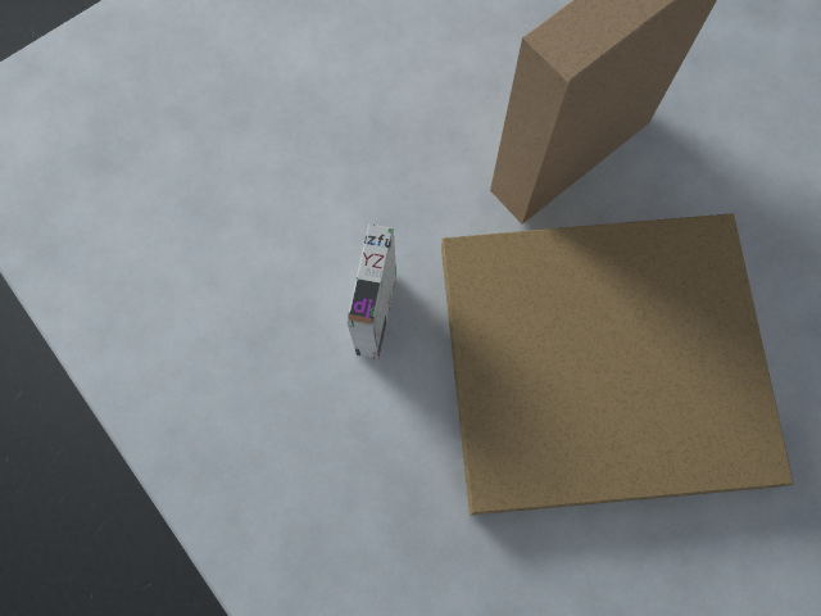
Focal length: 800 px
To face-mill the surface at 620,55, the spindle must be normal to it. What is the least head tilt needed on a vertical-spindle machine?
~90 degrees
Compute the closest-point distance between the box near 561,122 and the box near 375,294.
~8.1 centimeters
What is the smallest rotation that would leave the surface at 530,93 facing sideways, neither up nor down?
~0 degrees
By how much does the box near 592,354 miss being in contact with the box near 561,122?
~1.2 centimeters
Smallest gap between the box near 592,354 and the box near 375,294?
~2.9 centimeters
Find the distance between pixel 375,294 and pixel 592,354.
~13.5 centimeters
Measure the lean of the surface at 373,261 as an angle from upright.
~90 degrees
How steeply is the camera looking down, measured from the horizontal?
~73 degrees
